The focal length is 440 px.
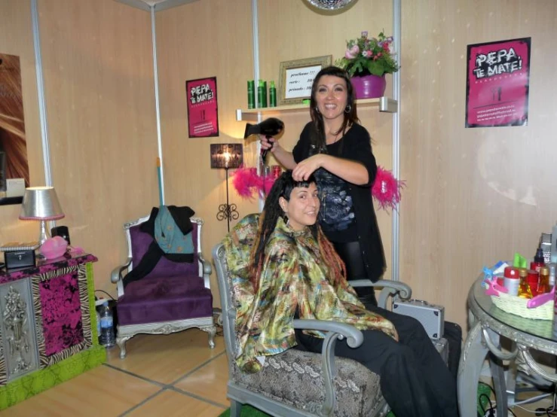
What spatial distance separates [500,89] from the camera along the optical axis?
7.77 feet

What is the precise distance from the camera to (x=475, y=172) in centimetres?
250

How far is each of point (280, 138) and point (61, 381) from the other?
2.11 metres

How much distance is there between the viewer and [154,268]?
3.36 meters

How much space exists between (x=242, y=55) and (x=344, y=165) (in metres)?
1.90

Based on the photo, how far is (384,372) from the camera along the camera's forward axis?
161 cm

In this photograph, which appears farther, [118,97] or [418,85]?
[118,97]

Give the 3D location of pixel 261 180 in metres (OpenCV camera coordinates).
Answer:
(-0.12, -0.20, 3.15)

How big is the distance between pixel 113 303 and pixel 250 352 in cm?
193

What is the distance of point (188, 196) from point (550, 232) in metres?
2.61

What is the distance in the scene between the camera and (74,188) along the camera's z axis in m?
3.19

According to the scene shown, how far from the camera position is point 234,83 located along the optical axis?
3.35 metres

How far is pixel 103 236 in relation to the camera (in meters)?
3.41

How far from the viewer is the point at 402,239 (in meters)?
2.79

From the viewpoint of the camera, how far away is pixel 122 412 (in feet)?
7.68

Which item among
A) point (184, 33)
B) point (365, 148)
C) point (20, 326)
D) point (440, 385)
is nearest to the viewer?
point (440, 385)

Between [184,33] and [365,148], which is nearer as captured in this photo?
[365,148]

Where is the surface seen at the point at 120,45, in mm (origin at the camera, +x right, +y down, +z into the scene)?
(-1254, -1293, 3479)

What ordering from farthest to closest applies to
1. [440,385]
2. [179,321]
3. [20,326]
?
[179,321], [20,326], [440,385]

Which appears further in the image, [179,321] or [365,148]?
[179,321]

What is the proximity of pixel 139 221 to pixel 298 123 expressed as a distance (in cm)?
147

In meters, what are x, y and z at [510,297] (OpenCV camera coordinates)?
(0.72, 0.28, 1.37)

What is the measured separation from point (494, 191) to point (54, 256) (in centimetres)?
261
